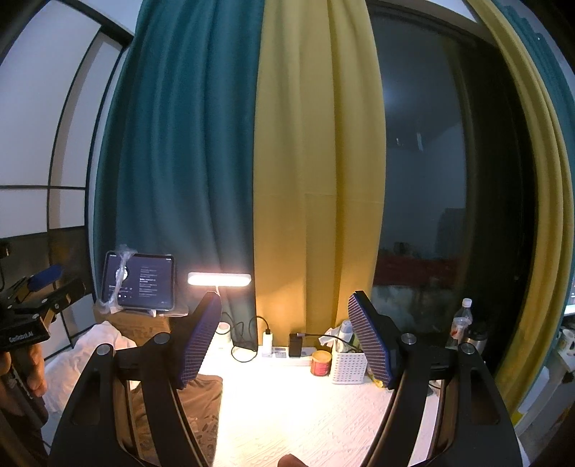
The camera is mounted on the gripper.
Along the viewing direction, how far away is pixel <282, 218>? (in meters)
about 0.549 meters

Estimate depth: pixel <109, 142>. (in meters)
about 0.521 meters

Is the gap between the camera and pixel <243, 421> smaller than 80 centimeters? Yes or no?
yes

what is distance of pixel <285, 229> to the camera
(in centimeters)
about 55.1 centimeters

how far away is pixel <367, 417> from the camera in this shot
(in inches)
about 14.0 inches

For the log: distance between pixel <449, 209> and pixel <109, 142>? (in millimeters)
about 1298 millimeters

